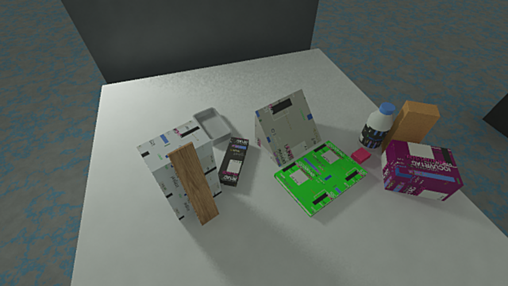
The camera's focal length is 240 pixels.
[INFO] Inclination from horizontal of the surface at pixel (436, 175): 1 deg
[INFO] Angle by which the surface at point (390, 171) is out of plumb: 0 deg
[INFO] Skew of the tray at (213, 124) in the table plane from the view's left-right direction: 57 deg
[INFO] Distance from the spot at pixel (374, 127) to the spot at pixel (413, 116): 3 in
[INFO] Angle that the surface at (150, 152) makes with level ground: 0 deg
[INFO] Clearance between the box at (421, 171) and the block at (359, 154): 1 in
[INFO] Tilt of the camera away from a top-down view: 41 deg
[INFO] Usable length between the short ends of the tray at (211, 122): 4 in
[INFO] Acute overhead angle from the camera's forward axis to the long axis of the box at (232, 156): 12 deg
